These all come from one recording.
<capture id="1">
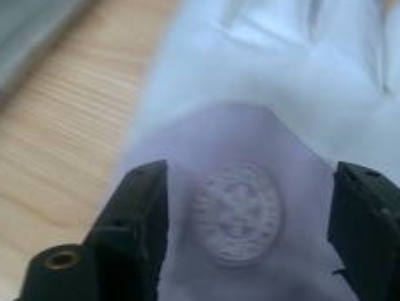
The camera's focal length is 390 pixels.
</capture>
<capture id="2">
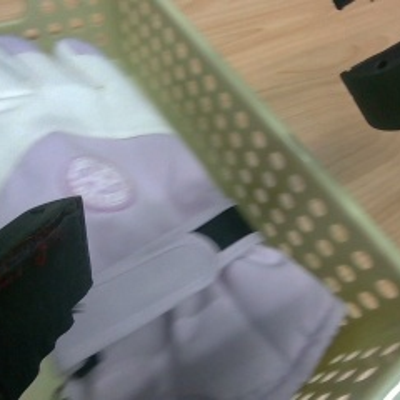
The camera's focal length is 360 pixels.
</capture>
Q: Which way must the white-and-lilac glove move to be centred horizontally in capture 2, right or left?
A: right
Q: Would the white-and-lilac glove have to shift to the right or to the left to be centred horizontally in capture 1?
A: left
